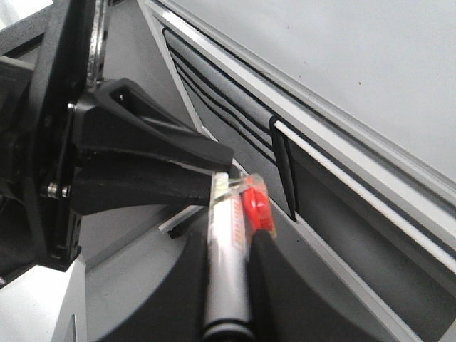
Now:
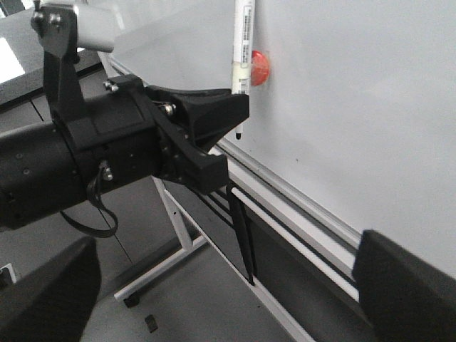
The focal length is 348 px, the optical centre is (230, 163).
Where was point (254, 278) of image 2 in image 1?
[296, 214]
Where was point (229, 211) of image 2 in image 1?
[271, 147]
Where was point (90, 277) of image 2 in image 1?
on the gripper
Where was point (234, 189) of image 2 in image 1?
[277, 123]
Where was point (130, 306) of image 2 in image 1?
[174, 237]
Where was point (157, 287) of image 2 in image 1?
[199, 221]
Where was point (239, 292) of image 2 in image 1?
[278, 227]
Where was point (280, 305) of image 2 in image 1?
[323, 241]
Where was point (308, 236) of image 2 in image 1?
[365, 172]
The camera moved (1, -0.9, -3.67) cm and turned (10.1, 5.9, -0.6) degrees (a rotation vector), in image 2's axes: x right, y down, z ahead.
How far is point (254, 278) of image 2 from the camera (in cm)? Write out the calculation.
In image 1: (296, 214)
Lens distortion: small
With the camera's turn undone = (296, 214) rotated by (-10.1, -5.9, 0.6) degrees = (261, 278)
Shift in x = 261 - 254 = 7 px, too small to triangulate
Depth ≈ 72.5 cm
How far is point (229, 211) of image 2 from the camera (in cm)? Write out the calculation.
In image 1: (271, 147)
Lens distortion: small
With the camera's turn undone = (271, 147) rotated by (-10.1, -5.9, 0.6) degrees = (235, 209)
Shift in x = 235 - 229 = 6 px, too small to triangulate
Depth ≈ 60.4 cm
